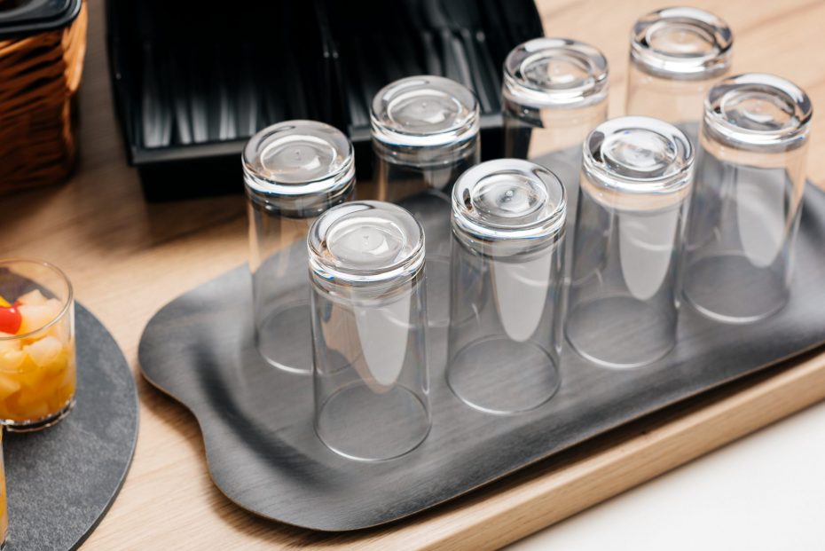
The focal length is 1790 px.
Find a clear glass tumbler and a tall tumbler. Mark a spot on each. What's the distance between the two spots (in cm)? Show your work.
Clear glass tumbler: at (369, 330), depth ~ 98.0 cm
Tall tumbler: at (553, 107), depth ~ 106.6 cm
Gap in the image plane ~ 16.9 cm
Depth gap = 106.6 - 98.0 = 8.6 cm
Distance = sqrt(gap in the image plane**2 + depth gap**2) = sqrt(16.9**2 + 8.6**2) = 19.0 cm
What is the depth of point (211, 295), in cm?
110.2
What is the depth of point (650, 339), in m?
1.071
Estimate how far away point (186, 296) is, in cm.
109.7
